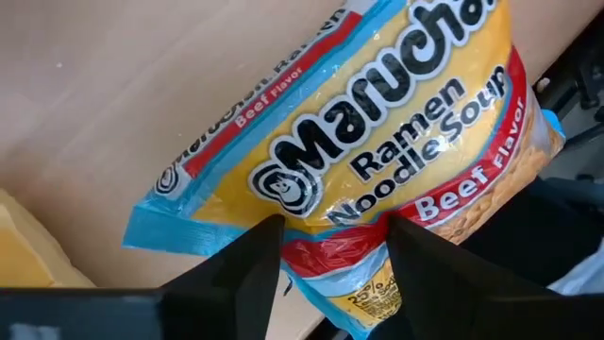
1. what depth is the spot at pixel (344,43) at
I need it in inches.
3.3 in
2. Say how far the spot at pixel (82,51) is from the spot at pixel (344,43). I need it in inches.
3.0 in
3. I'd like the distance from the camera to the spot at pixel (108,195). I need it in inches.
4.0 in
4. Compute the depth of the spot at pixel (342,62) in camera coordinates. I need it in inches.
3.3 in
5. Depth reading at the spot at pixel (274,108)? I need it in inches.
3.5 in
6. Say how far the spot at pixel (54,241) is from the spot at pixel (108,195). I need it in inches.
0.9 in
